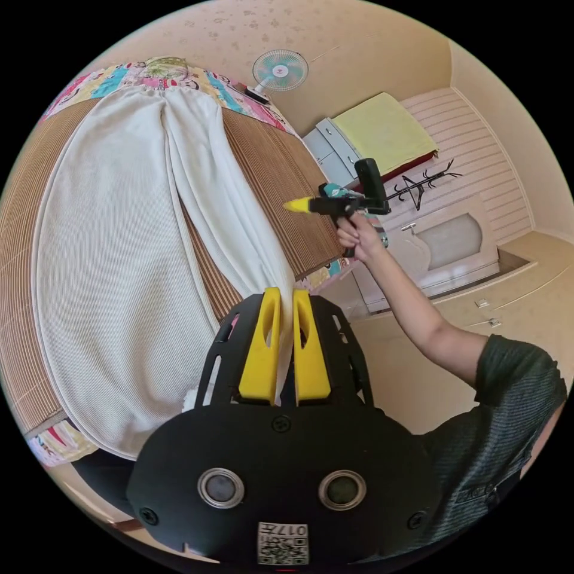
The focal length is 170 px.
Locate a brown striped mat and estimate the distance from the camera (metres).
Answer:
[272,171], 0.508 metres

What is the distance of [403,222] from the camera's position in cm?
176.9

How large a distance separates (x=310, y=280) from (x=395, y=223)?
2.08 m

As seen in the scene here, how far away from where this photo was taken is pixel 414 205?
1.56m

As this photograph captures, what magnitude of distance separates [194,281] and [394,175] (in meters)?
2.31

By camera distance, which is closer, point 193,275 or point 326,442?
point 326,442

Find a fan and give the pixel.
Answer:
(280, 66)

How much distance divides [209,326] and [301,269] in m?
0.30

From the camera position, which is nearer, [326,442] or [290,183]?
[326,442]

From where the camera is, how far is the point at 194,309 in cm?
20.2

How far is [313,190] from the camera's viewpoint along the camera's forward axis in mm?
684

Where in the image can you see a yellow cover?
[382,128]

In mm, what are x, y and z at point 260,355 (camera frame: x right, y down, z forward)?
(-14, 29, 75)

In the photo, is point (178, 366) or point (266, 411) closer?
point (266, 411)

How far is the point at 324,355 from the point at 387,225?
2.41 metres

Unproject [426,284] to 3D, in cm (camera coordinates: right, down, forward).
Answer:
(191.4, -11.3, 191.1)

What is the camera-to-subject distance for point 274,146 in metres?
0.58

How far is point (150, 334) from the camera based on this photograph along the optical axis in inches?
6.44

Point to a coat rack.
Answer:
[427,182]

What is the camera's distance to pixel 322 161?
5.247 feet

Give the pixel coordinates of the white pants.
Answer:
[119, 269]

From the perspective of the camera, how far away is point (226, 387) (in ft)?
0.20
